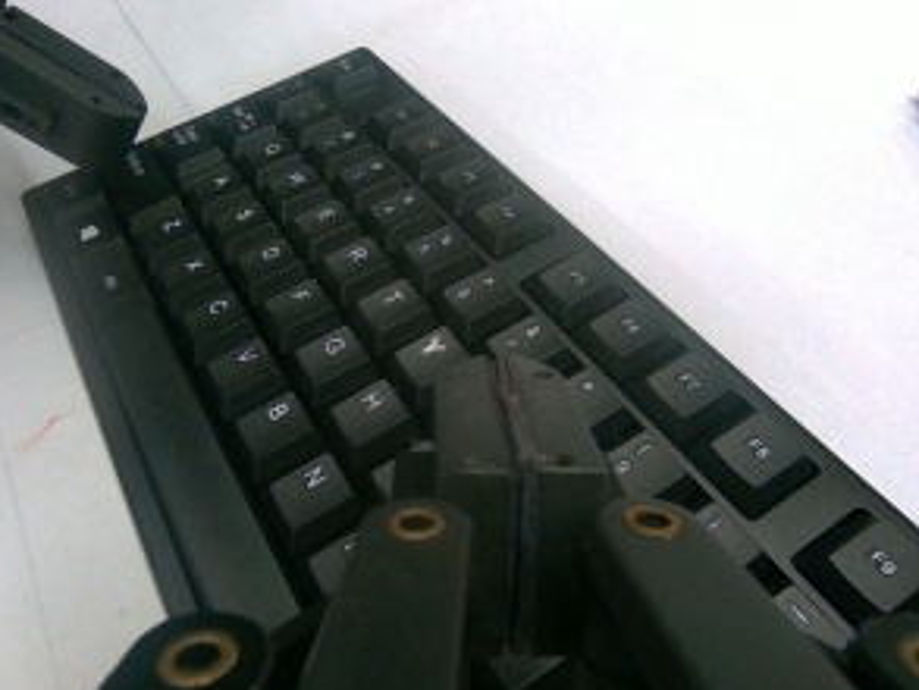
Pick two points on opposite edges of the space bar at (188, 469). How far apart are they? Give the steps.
Physical size ≈ 1.6 cm
Edge pixels: (154, 486), (222, 453)
Size in pixels = √((222 − 154)² + (486 − 453)²) = 76 px
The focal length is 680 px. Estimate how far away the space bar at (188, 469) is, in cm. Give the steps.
Depth = focal length × physical size / size in pixels = 680 × 1.6 / 76 = 14.3 cm
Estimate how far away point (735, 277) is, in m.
0.189
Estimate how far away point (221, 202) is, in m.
0.194
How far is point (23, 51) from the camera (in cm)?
17.0
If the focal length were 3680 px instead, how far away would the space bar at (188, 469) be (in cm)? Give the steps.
Depth = focal length × physical size / size in pixels = 3680 × 1.6 / 76 = 77.5 cm
